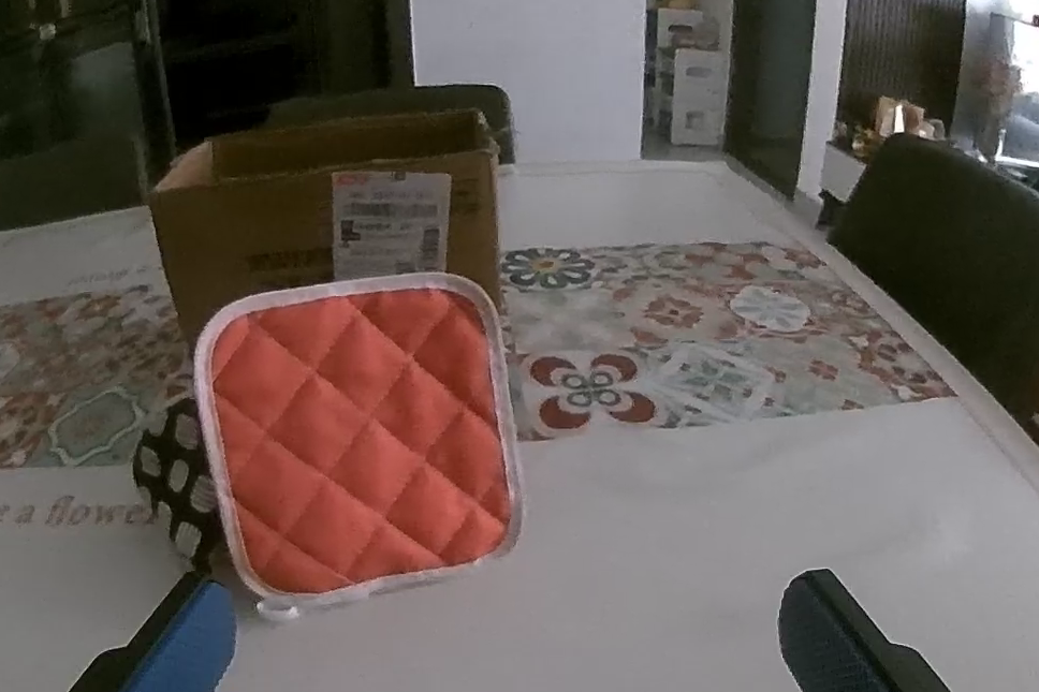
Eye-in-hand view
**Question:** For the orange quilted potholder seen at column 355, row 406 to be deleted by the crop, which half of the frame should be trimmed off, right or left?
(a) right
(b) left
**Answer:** b

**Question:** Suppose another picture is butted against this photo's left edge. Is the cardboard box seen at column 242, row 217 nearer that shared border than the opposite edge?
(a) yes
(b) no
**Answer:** a

